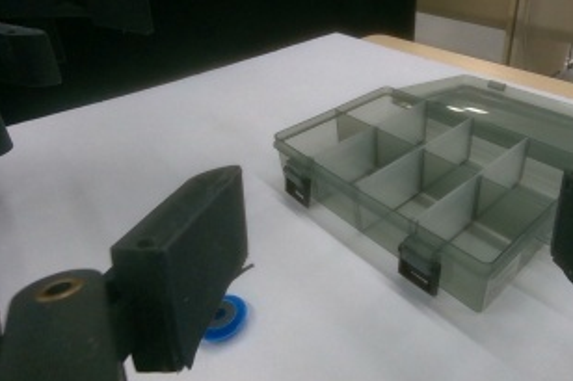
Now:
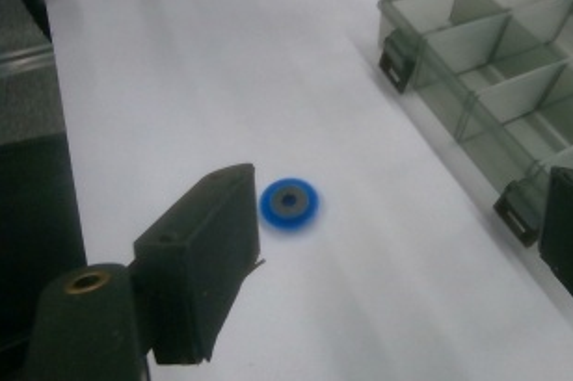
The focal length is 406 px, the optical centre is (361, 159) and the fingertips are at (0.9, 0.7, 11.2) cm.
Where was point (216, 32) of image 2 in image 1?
[141, 202]
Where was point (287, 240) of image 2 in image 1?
[222, 350]
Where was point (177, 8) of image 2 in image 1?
[103, 193]
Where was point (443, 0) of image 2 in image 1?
[328, 131]
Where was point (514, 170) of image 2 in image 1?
[401, 234]
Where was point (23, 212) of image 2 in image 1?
out of view
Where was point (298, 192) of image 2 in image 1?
[227, 305]
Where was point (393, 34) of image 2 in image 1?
[288, 162]
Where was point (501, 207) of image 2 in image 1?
[404, 269]
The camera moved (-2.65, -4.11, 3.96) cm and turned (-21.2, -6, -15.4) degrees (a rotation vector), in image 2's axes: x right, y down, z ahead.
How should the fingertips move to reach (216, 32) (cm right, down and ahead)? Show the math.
Match in image 1: (141, 202)
Lens distortion: small
Without the rotation = (141, 202) rotated by (21.2, 6, 15.4) degrees = (200, -4)
Disparity in y = -4 − 32 = -36 px
Pixels from centre = -4 − 159 = -163 px
Depth = (focal length × move down − pixels from centre × move ahead) / disparity = (406 × (-4.11) − (-163) × 3.96) / (-36) = (-1668.66 − (-645.48)) / (-36) = -1023.18 / (-36) = 28.4 cm
Right of the camera = (x − centre x) × depth / focal length = (216 − 361) × 28.4 / 406 = -10.1 cm
Down from the camera = (y − centre y) × depth / focal length = (32 − 159) × 28.4 / 406 = -8.9 cm
Offset = (right, down, depth) − fingertips = (-10.1, -8.9, 28.4) − (0.9, 0.7, 11.2) = (-11.0, -9.6, 17.2) cm
Would the fingertips close on that exact spot? no
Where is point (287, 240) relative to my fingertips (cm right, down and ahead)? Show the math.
Match in image 1: (222, 350)
Lens distortion: small
Without the rotation = (222, 350) rotated by (21.2, 6, 15.4) degrees = (255, 153)
Disparity in y = 153 − 240 = -87 px
Pixels from centre = 153 − 159 = -6 px
Depth = (focal length × move down − pixels from centre × move ahead) / disparity = (406 × (-4.11) − (-6) × 3.96) / (-87) = (-1668.66 − (-23.76)) / (-87) = -1644.9 / (-87) = 18.9 cm
Right of the camera = (x − centre x) × depth / focal length = (287 − 361) × 18.9 / 406 = -3.4 cm
Down from the camera = (y − centre y) × depth / focal length = (240 − 159) × 18.9 / 406 = 3.8 cm
Offset = (right, down, depth) − fingertips = (-3.4, 3.8, 18.9) − (0.9, 0.7, 11.2) = (-4.3, 3.1, 7.7) cm
Would the fingertips close on that exact spot? no
